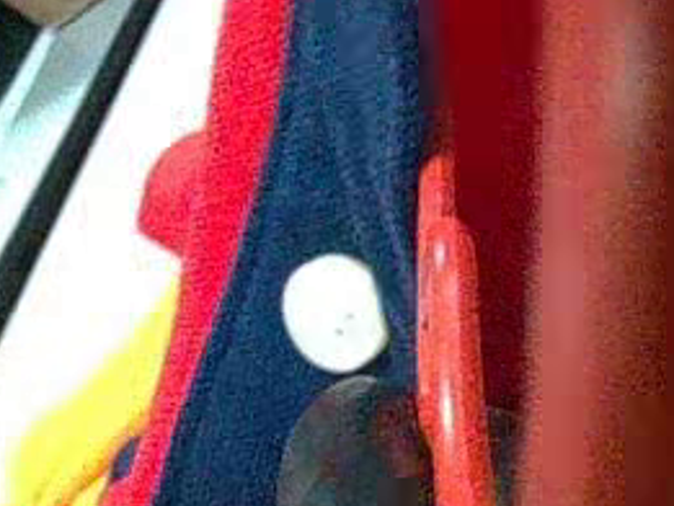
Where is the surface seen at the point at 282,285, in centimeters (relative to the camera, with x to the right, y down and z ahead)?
(-0.6, 0.4, 11.1)

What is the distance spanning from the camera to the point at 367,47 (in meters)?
0.093

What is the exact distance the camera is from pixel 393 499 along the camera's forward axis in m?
0.068

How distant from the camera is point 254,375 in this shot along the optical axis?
0.376 ft

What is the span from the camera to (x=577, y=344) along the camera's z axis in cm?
6.2

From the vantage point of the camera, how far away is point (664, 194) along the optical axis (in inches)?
2.37

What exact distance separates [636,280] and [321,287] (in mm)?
53

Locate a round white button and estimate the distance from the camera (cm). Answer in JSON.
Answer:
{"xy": [339, 313], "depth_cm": 11.0}

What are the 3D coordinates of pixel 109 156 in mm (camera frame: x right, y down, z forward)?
(-164, -69, 757)

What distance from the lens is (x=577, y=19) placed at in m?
0.062

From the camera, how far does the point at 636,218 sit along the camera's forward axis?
6.1 centimetres

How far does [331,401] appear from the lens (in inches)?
3.13
